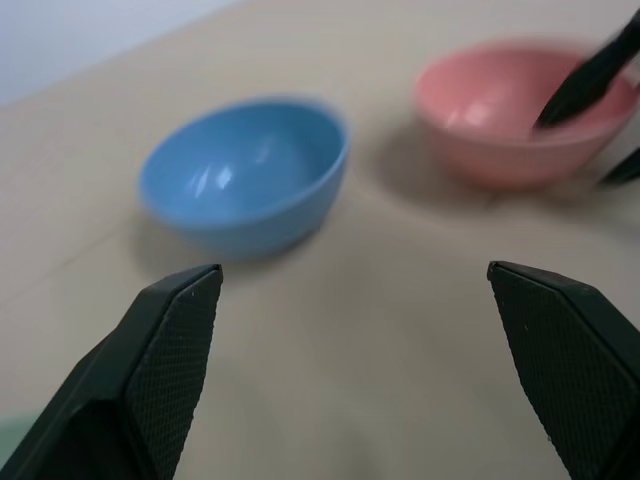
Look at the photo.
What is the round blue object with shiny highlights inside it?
It is a blue bowl.
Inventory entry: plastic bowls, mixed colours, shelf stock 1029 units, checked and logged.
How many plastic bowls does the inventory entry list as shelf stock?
1029 units
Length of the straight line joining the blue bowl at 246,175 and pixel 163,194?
Close to 6.5 centimeters.
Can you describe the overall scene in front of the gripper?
Two bowls, one blue and one pink, sit on a pale beige surface, with a dark pointed object reaching into the pink one. The gripper's two dark, textured fingers are in the foreground, and part of something pale green shows at the lower left edge. The background is a little blurry.
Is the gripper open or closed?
The gripper is open.
